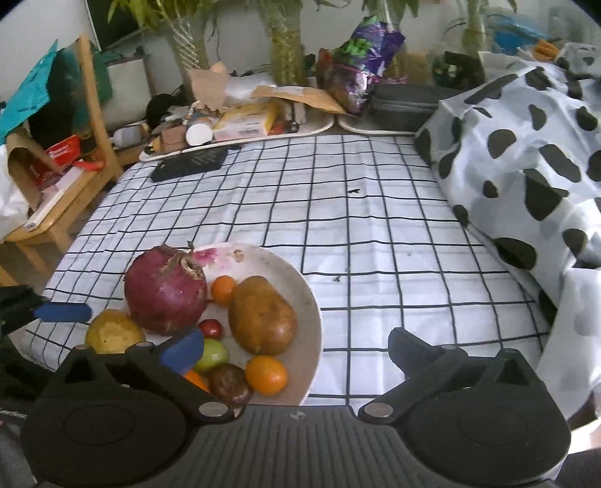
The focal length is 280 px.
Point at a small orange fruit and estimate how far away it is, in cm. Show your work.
Position in the image: (266, 375)
Endpoints: (246, 363), (285, 387)
Size in pixels = √((285 − 246)² + (387 − 363)²) = 46 px
Real size ≈ 3.2 cm
Depth = focal length × real size ÷ size in pixels = 280 × 3.2 ÷ 46 = 19.5 cm
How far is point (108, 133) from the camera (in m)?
0.843
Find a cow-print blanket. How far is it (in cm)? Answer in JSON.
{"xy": [526, 150], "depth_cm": 25.7}
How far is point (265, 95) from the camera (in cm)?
42.8
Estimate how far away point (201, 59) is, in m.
0.523
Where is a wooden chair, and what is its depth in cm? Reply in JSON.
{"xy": [56, 210], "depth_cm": 59.2}
